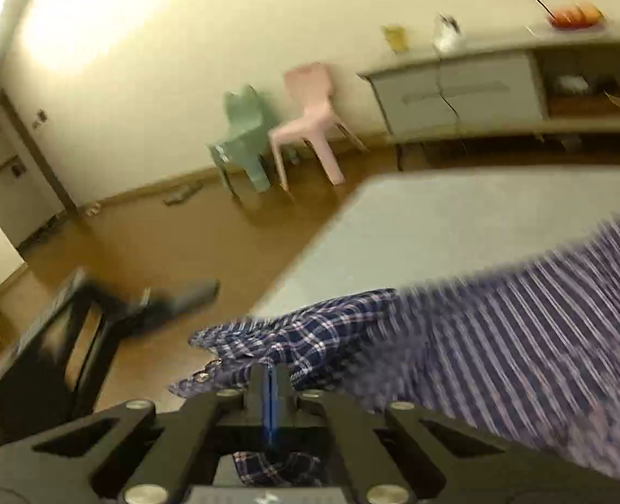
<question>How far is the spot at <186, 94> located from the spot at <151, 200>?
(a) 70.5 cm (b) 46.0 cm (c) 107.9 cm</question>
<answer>(c)</answer>
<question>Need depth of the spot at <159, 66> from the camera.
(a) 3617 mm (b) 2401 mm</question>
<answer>(b)</answer>
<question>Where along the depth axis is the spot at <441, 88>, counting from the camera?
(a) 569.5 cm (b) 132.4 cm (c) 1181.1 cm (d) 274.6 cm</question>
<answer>(b)</answer>
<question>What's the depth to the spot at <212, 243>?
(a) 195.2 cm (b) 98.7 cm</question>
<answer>(a)</answer>
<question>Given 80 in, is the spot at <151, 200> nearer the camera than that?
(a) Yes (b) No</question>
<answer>(b)</answer>
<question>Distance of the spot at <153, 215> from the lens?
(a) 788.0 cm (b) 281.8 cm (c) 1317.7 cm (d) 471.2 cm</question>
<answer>(b)</answer>
